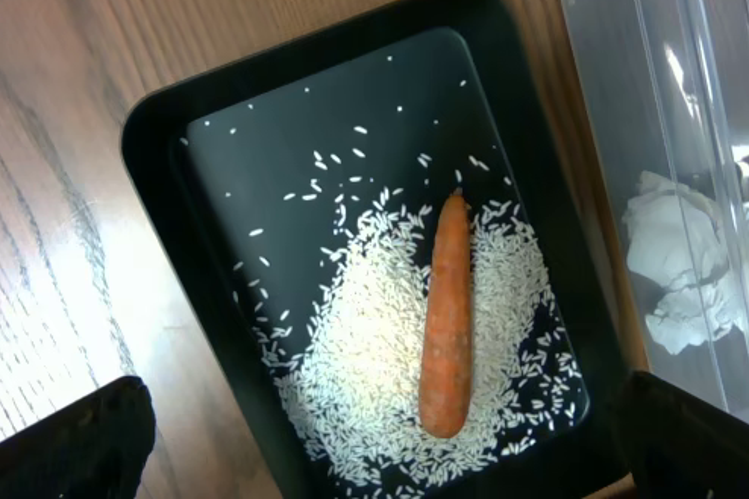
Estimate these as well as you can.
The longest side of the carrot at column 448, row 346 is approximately 0.13 m.
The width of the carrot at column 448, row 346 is 0.02 m.
